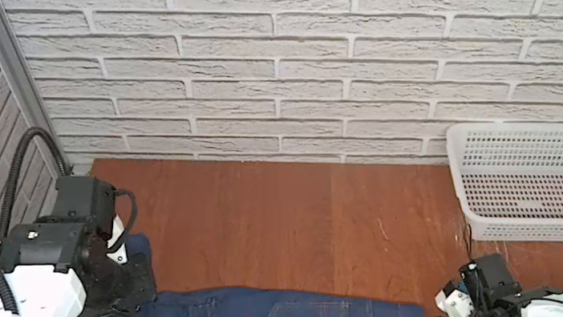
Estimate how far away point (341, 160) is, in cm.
127.2
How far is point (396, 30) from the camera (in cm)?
104.3
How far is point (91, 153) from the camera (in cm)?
124.6
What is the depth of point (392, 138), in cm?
122.7
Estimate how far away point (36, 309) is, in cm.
49.2
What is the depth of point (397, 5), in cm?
100.1
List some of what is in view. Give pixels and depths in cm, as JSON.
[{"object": "white plastic laundry basket", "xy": [518, 182], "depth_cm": 123.0}]
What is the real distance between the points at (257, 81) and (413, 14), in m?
0.315
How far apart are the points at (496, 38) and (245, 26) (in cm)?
45.1
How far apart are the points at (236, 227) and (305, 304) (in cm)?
24.4
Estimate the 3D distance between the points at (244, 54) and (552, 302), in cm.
70.4
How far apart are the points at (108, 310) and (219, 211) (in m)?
0.497
